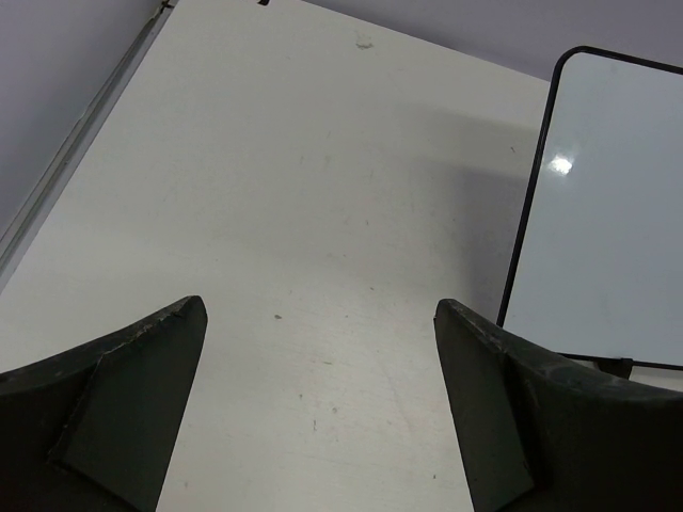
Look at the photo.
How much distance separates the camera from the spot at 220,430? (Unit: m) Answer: The spot at 220,430 sits about 0.372 metres away.
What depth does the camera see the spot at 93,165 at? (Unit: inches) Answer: About 17.9 inches.
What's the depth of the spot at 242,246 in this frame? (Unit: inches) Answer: The spot at 242,246 sits about 17.7 inches away.
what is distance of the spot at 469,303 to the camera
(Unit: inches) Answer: It's roughly 18.5 inches from the lens.
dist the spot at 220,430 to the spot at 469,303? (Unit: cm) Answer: approx 29.1 centimetres
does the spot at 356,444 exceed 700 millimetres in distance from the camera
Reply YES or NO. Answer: NO
